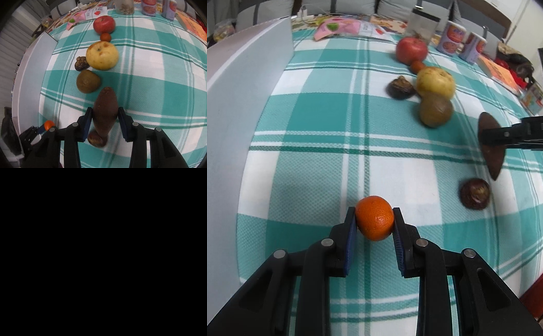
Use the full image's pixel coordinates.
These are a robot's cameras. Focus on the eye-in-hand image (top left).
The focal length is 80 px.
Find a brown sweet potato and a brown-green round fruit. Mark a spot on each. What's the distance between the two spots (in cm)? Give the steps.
Brown sweet potato: pixel (105, 109), depth ≈ 10.3 cm
Brown-green round fruit: pixel (88, 81), depth ≈ 14.2 cm
Offset across the image ≈ 5.1 cm
Depth offset = 14.2 - 10.3 = 3.9 cm
Straight-line distance = sqrt(offset across the image^2 + depth offset^2) = sqrt(5.1^2 + 3.9^2) = 6.4 cm
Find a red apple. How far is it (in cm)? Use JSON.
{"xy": [104, 24], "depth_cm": 16.3}
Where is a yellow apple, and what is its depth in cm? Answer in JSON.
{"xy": [102, 55], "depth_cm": 13.5}
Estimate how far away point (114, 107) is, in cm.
10.5
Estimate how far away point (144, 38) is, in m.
0.165
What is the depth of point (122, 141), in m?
0.133
